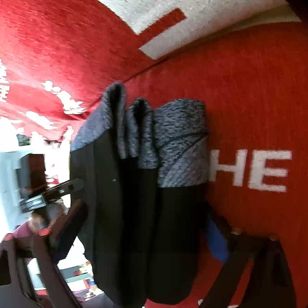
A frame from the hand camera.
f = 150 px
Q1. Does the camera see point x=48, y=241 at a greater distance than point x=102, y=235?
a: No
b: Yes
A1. a

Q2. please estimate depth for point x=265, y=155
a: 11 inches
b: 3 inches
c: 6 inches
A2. b

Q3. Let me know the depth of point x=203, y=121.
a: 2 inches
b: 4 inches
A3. b

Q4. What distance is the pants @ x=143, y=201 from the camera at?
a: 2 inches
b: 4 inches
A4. b

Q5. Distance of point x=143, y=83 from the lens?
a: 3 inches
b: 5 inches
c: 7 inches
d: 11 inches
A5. c

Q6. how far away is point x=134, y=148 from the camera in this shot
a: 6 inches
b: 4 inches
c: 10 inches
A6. b

